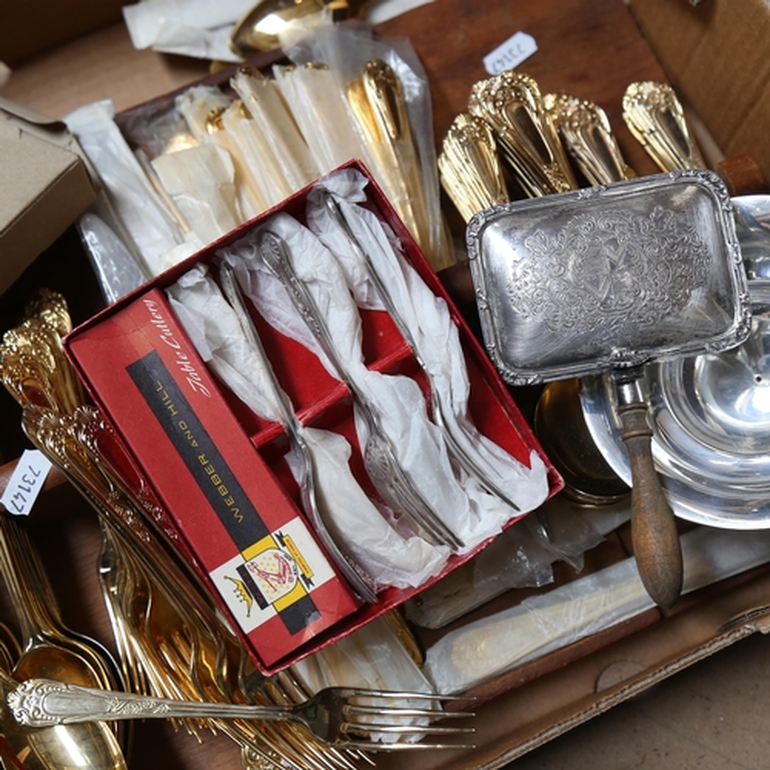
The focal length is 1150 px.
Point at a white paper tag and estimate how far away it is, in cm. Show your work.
Position in the image: (510, 53)
Opposite edges: (485, 68), (533, 39)
Span in the image = √((533 − 485)² + (68 − 39)²) = 56 px
Actual span ≈ 2.9 cm
Depth = focal length × actual span / span in the image = 1150 × 2.9 / 56 = 59.6 cm
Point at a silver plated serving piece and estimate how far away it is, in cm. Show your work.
Position in the image: (615, 308)
Opposite edges: (593, 188), (667, 604)
Span in the image = √((667 − 593)² + (604 − 188)²) = 423 px
Actual span ≈ 17.7 cm
Depth = focal length × actual span / span in the image = 1150 × 17.7 / 423 = 48.1 cm
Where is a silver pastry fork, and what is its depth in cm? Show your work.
Position in the image: (313, 712)
Opposite edges: (8, 703), (470, 730)
Span in the image = √((470 − 8)² + (730 − 703)²) = 463 px
Actual span ≈ 19.3 cm
Depth = focal length × actual span / span in the image = 1150 × 19.3 / 463 = 47.9 cm
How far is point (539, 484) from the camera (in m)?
0.47
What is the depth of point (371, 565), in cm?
48.4
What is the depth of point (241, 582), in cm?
46.5
